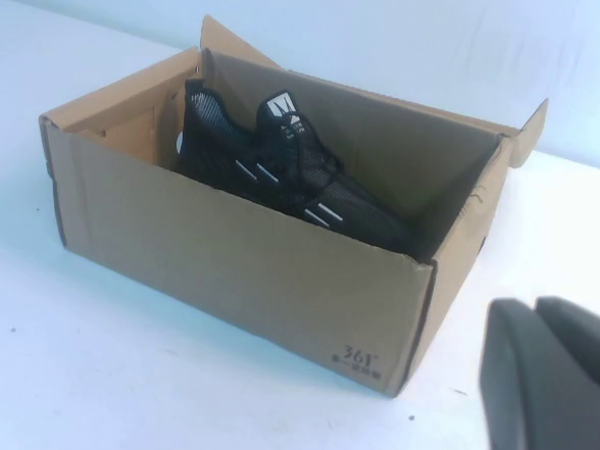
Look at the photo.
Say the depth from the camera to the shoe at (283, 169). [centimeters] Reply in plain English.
Along the camera's viewing axis, the shoe at (283, 169) is 53.7 cm out.
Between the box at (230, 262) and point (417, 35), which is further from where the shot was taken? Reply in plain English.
Comparing the box at (230, 262) and point (417, 35), the more distant object is point (417, 35).
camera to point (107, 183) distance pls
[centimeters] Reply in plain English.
Seen from the camera, point (107, 183) lies at a depth of 46.2 cm.
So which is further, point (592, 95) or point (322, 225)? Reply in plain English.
Comparing how far point (592, 95) and point (322, 225) are from the camera, the farther is point (592, 95).
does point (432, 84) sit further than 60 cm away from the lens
Yep
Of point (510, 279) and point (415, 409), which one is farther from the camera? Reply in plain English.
Of point (415, 409) and point (510, 279), the one with the larger depth is point (510, 279).
